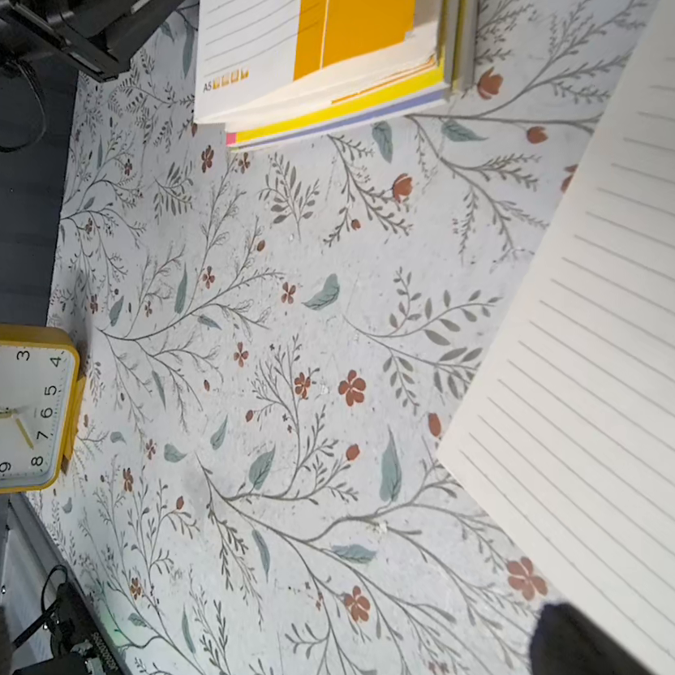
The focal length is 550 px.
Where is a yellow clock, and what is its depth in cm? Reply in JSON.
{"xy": [15, 408], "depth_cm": 51.0}
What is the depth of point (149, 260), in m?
0.441
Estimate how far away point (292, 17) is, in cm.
24.4
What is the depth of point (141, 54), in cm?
47.5
